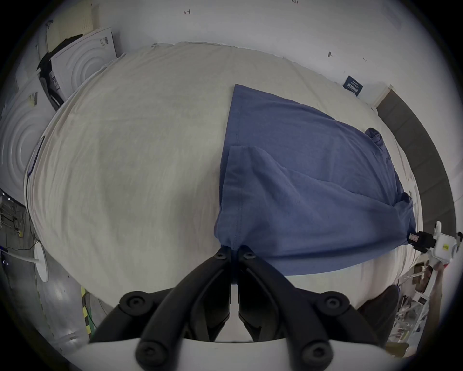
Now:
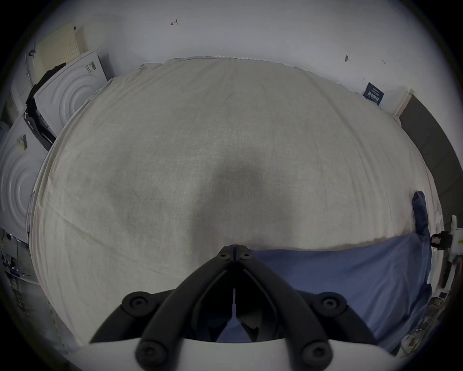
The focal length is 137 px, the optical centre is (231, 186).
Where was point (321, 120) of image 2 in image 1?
[291, 83]
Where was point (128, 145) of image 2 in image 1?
[171, 79]
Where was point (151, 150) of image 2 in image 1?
[189, 80]
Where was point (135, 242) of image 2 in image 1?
[181, 109]
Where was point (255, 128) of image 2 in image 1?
[249, 79]
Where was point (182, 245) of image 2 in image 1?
[213, 108]
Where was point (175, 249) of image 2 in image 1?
[208, 109]
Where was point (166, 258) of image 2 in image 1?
[202, 113]
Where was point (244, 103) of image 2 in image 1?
[243, 69]
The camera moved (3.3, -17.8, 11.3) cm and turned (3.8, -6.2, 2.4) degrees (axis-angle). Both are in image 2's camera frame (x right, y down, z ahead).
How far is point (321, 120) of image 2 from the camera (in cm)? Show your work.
Same point in image 1: (291, 83)
Lens distortion: too large to triangulate
Depth ≈ 21.2 cm
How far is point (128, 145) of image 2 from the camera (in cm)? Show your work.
Same point in image 1: (171, 79)
Lens distortion: too large to triangulate
Depth ≈ 17.4 cm
